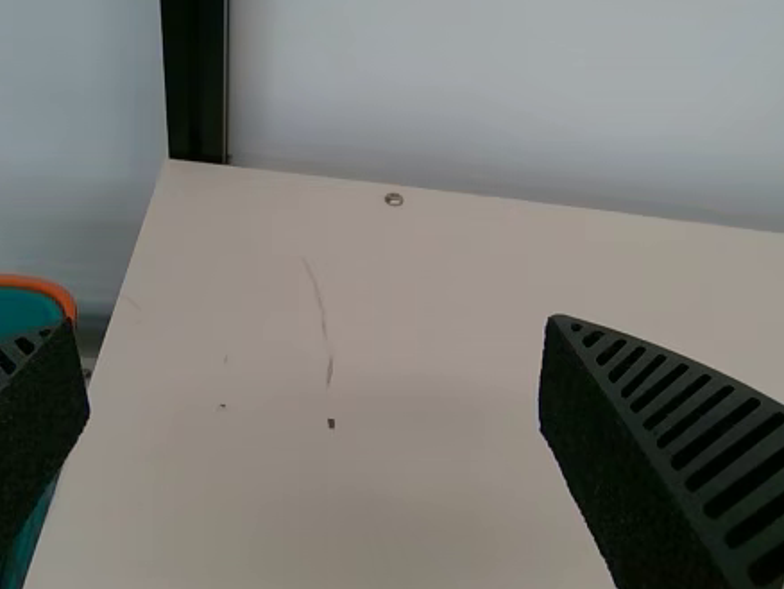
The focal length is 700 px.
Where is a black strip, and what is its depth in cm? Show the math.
Pixel: (203, 8)
Endpoints: (163, 36), (226, 36)
Apparent size = 226 - 163 = 63 px
Physical size ~ 4.0 cm
Depth = focal length * physical size / apparent size = 700 * 4.0 / 63 = 44.4 cm
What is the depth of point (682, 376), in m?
0.10
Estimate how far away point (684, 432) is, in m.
0.09
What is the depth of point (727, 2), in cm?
47.9
